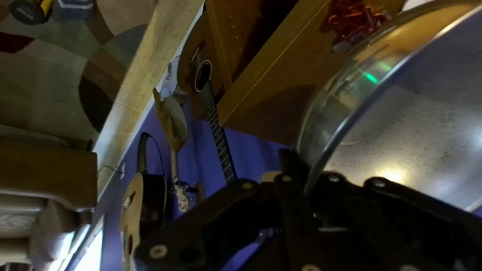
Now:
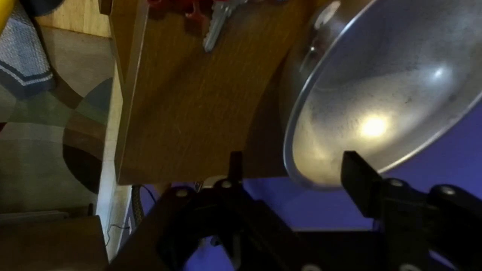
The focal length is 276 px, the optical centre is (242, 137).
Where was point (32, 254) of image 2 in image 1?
[28, 171]
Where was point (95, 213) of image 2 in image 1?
[93, 150]
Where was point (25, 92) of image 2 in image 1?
[62, 14]
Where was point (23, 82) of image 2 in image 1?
[62, 4]
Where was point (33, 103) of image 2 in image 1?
[65, 28]
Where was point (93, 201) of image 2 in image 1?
[94, 138]
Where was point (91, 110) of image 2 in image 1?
[118, 50]
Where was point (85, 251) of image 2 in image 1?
[78, 182]
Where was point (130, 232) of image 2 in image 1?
[121, 177]
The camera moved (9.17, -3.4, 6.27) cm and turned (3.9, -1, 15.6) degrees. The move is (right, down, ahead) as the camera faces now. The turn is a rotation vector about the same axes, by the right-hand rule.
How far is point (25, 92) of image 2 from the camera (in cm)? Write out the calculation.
Match in image 1: (62, 14)
Lens distortion: small
Corrected for the turn = (62, 14) rotated by (-3.9, 1, -15.6) degrees = (49, 87)
Disparity in x = 49 − 25 = 24 px
Pixels from centre = 49 − 242 = -193 px
Depth = (focal length × move right − pixels from centre × move ahead) / disparity = (276 × 9.17 − (-193) × 6.27) / 24 = (2530.92 − (-1210.11)) / 24 = 3741.03 / 24 = 155.9 cm
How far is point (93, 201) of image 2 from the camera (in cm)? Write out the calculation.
Match in image 1: (94, 138)
Lens distortion: small
Corrected for the turn = (94, 138) rotated by (-3.9, 1, -15.6) degrees = (107, 196)
Disparity in x = 107 − 93 = 14 px
Pixels from centre = 107 − 242 = -135 px
Depth = (focal length × move right − pixels from centre × move ahead) / disparity = (276 × 9.17 − (-135) × 6.27) / 14 = (2530.92 − (-846.45)) / 14 = 3377.37 / 14 = 241.2 cm
